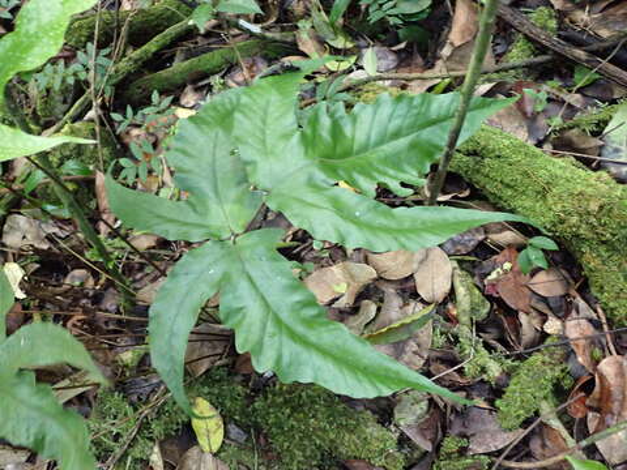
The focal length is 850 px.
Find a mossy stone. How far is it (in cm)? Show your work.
Pixel: (533, 387)
Opposite edges: (500, 424), (563, 350)
Size in pixels = sqrt((563 - 500)^2 + (424 - 350)^2) = 97 px
Real size: about 10.8 cm
Depth = focal length * real size / size in pixels = 850 * 10.8 / 97 = 94.6 cm
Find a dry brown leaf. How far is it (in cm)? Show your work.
Pixel: (482, 430)
Opposite edges: (453, 419), (511, 440)
Size in pixels = sqrt((511 - 453)^2 + (440 - 419)^2) = 62 px
Real size: about 6.7 cm
Depth = focal length * real size / size in pixels = 850 * 6.7 / 62 = 91.9 cm
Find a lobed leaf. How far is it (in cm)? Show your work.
Pixel: (371, 217)
Opposite edges: (267, 201), (525, 219)
Size in pixels = sqrt((525 - 267)^2 + (219 - 201)^2) = 259 px
Real size: about 23.8 cm
Depth = focal length * real size / size in pixels = 850 * 23.8 / 259 = 78.1 cm
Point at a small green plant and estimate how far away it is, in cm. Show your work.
Pixel: (311, 199)
Opposite edges: (154, 355), (456, 97)
Size in pixels = sqrt((456 - 154)^2 + (355 - 97)^2) = 397 px
Real size: about 37.7 cm
Depth = focal length * real size / size in pixels = 850 * 37.7 / 397 = 80.7 cm
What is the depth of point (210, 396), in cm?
98.5
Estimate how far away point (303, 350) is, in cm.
75.1
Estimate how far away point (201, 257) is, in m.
0.808
